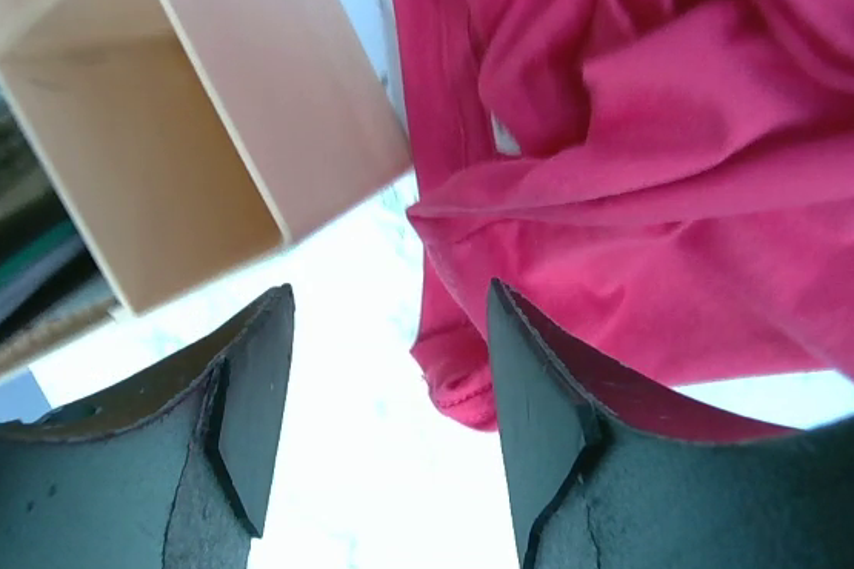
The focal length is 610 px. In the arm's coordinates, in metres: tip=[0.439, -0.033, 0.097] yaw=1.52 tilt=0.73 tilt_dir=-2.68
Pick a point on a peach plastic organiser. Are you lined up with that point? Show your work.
Peach plastic organiser: pixel (193, 180)
Spot straight below the gripper: (437, 256)
Gap right in the image: about -0.087 m
Gap up in the image: about 0.018 m
Image right, in the arm's axes = (cos(yaw), sin(yaw)) = (cos(1.52), sin(1.52)) = (0.051, 0.999)
Image up, in the arm's axes = (-sin(yaw), cos(yaw)) = (-0.999, 0.051)
Move = gap right * image right + gap up * image up = -0.087 * (0.051, 0.999) + 0.018 * (-0.999, 0.051) = (-0.022, -0.086) m
New position = tip + move = (0.439, -0.033) + (-0.022, -0.086) = (0.417, -0.119) m
Length of the move = sqrt((-0.022)^2 + (-0.086)^2) = 0.089 m
Lined up (within 0.02 m)? 0.089 >= 0.02, so no
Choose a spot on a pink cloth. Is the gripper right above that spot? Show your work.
Pink cloth: pixel (660, 13)
Spot straight below the gripper: (437, 256)
Gap right in the image: about 0.055 m
Gap up in the image: about 0.069 m
Image right, in the arm's axes = (cos(yaw), sin(yaw)) = (cos(1.52), sin(1.52)) = (0.051, 0.999)
Image up, in the arm's axes = (-sin(yaw), cos(yaw)) = (-0.999, 0.051)
Move = gap right * image right + gap up * image up = 0.055 * (0.051, 0.999) + 0.069 * (-0.999, 0.051) = (-0.066, 0.058) m
New position = tip + move = (0.439, -0.033) + (-0.066, 0.058) = (0.373, 0.025) m
Length of the move = sqrt((-0.066)^2 + 0.058^2) = 0.088 m
Lined up (within 0.02 m)? 0.088 >= 0.02, so no
